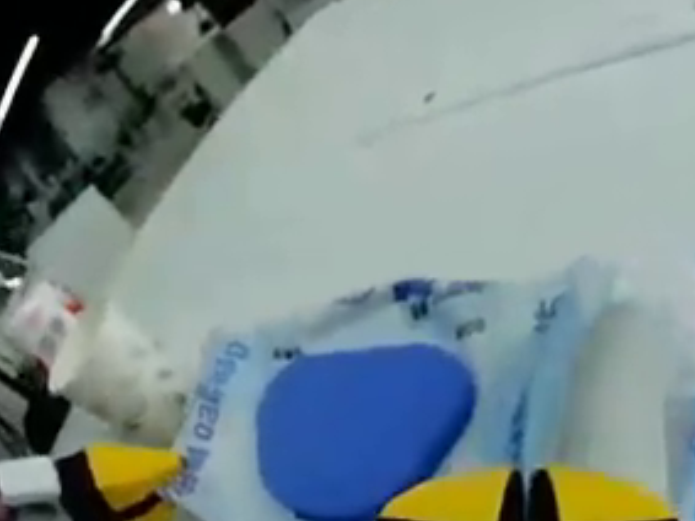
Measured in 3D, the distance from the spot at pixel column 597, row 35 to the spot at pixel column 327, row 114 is 26.8 cm.
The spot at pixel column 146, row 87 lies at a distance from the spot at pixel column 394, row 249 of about 487.9 cm.
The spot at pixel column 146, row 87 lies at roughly 444.9 cm from the camera.
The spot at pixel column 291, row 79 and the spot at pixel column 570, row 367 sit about 64.6 cm from each other.
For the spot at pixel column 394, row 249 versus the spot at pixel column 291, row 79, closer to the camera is the spot at pixel column 394, row 249.
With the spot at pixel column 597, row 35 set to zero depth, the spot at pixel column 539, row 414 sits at -15.3 cm.
